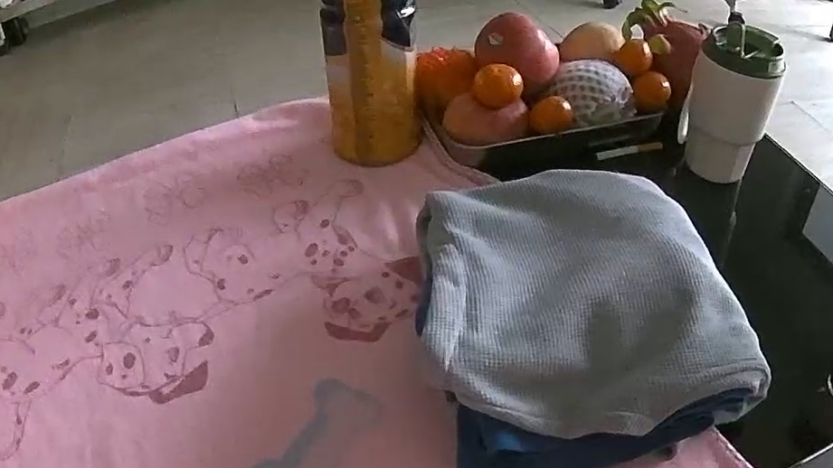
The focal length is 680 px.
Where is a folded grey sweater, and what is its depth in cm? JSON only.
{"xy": [579, 290], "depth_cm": 45.1}
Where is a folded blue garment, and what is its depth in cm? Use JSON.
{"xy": [543, 453], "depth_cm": 41.8}
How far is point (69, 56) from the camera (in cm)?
174.5
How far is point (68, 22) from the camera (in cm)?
192.6
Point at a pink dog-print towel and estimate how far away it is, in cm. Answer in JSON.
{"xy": [127, 326], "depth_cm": 50.4}
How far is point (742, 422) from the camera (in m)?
0.47
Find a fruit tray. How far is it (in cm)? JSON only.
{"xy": [564, 143], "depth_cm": 64.7}
